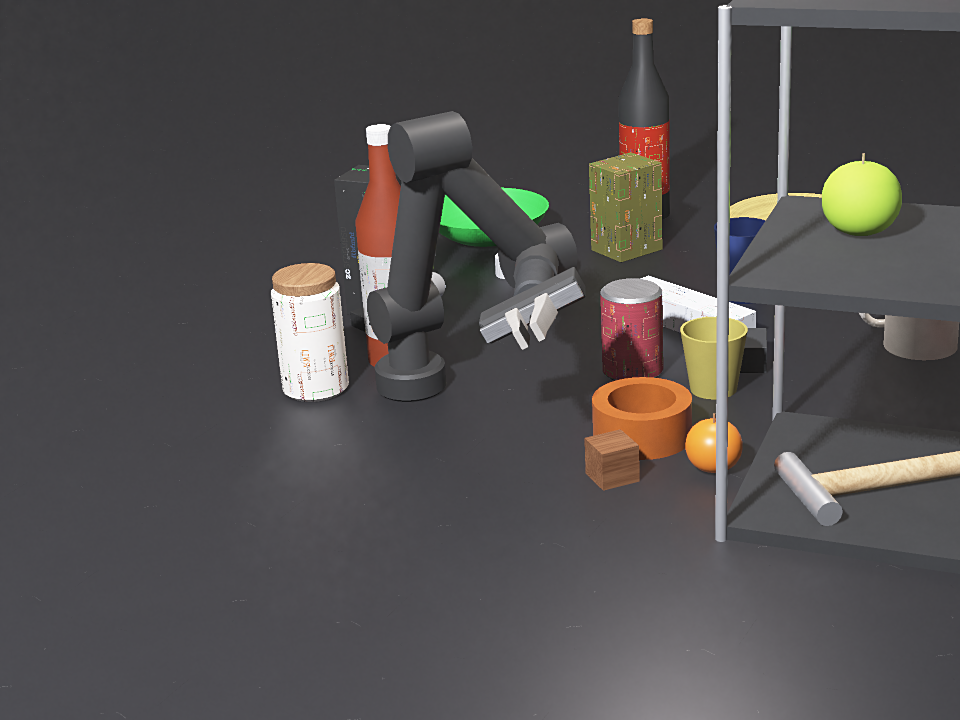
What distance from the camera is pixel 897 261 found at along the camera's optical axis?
148.8 cm

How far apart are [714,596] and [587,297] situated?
0.757 m

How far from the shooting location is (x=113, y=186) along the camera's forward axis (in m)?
2.753

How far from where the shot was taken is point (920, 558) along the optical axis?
149.8cm

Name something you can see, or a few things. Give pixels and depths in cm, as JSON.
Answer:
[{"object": "can", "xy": [632, 329], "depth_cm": 187.5}]

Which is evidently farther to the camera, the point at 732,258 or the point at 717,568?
the point at 732,258

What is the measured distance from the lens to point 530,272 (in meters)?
1.752

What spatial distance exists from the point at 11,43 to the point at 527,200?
76.49 inches

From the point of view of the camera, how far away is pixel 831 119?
2.879 metres

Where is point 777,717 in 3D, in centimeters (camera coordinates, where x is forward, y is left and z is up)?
(130.8, -24.6, -29.5)

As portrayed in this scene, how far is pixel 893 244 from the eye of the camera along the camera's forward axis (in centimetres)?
153.0

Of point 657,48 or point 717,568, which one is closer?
point 717,568

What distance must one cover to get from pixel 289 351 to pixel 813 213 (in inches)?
25.24

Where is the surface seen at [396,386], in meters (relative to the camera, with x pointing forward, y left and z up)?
(1.887, 0.099, -0.032)

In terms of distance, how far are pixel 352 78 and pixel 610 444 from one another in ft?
6.108

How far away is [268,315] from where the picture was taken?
2172 mm

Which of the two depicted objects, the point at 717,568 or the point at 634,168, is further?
the point at 634,168

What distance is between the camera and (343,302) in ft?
7.217
